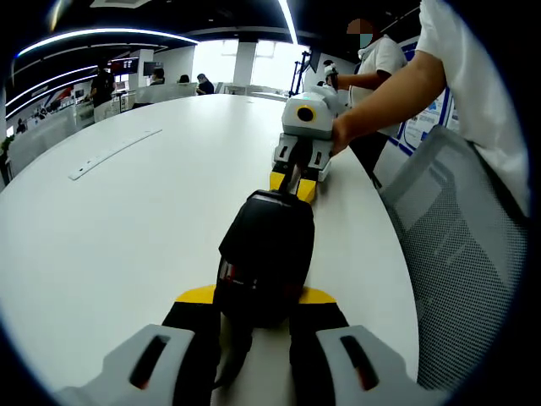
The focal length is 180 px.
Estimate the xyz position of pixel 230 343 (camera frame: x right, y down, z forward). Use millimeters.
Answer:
(-24, 98, 97)

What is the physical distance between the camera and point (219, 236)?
0.574 ft

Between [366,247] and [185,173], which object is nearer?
[366,247]

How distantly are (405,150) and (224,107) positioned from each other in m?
1.89

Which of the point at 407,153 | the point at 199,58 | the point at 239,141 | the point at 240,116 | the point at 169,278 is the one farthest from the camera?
the point at 199,58

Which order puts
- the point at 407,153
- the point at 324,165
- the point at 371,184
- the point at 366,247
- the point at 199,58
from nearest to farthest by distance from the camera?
the point at 366,247 < the point at 324,165 < the point at 371,184 < the point at 407,153 < the point at 199,58

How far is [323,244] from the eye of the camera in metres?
0.19

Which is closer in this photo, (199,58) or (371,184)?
(371,184)

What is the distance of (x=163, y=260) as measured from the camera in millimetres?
139

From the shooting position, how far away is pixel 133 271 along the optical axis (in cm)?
12.2

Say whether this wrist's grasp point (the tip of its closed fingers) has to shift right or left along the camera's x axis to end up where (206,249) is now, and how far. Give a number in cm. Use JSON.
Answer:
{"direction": "left", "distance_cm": 5.7}

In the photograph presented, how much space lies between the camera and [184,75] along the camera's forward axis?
2865 mm

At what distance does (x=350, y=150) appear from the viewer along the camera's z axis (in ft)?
1.75

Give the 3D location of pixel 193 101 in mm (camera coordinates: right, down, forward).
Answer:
(-449, -671, 944)

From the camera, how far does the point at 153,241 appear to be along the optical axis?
152 millimetres

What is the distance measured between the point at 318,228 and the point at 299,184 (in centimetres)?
5.9

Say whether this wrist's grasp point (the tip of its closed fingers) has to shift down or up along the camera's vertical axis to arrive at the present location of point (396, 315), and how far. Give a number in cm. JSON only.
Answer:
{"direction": "down", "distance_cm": 5.5}

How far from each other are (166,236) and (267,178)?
0.17 metres

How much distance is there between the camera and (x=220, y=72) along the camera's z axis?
4.49 metres

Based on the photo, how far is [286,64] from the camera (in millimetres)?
4172

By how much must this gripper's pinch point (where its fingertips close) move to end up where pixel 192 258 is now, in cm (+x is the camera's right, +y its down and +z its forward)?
(-6.9, -1.1, 3.3)

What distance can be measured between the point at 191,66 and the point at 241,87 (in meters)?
2.20

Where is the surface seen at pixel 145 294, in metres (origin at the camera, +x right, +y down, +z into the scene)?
(-0.097, 0.072, 0.109)

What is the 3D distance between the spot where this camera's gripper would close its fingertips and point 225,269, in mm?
54

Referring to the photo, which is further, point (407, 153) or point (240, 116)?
point (407, 153)

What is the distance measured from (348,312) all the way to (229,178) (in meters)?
0.23

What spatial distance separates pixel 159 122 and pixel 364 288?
0.69m
